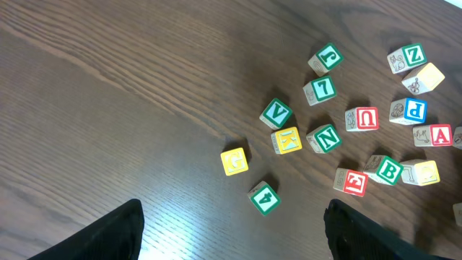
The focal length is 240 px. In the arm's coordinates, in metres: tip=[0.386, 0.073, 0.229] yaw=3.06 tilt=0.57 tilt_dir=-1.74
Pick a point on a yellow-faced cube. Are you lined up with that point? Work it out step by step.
Yellow-faced cube: at (233, 159)
Where the gripper would land: (221, 173)
Error right in the image ~ 0.014 m
Error up in the image ~ 0.019 m
Image right, in the arm's axes = (cos(yaw), sin(yaw)) = (cos(3.06), sin(3.06)) = (-0.997, 0.082)
Image up, in the arm's axes = (-sin(yaw), cos(yaw)) = (-0.082, -0.997)
Move = error right * image right + error up * image up = 0.014 * (-0.997, 0.082) + 0.019 * (-0.082, -0.997) = (-0.016, -0.018) m
Target = tip + move = (0.386, 0.073) + (-0.016, -0.018) = (0.370, 0.055) m
Length of the move = sqrt((-0.016)**2 + (-0.018)**2) = 0.024 m
Lined up (within 0.02 m)? 0.024 >= 0.02, so no
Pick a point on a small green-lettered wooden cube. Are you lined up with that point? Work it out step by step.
Small green-lettered wooden cube: at (263, 197)
Where the gripper would land: (221, 173)
Error right in the image ~ 0.054 m
Error up in the image ~ -0.028 m
Image right, in the arm's axes = (cos(yaw), sin(yaw)) = (cos(3.06), sin(3.06)) = (-0.997, 0.082)
Image up, in the arm's axes = (-sin(yaw), cos(yaw)) = (-0.082, -0.997)
Move = error right * image right + error up * image up = 0.054 * (-0.997, 0.082) + (-0.028) * (-0.082, -0.997) = (-0.052, 0.032) m
Target = tip + move = (0.386, 0.073) + (-0.052, 0.032) = (0.334, 0.105) m
Length of the move = sqrt((-0.052)**2 + 0.032**2) = 0.061 m
Lined up (within 0.02 m)? 0.061 >= 0.02, so no
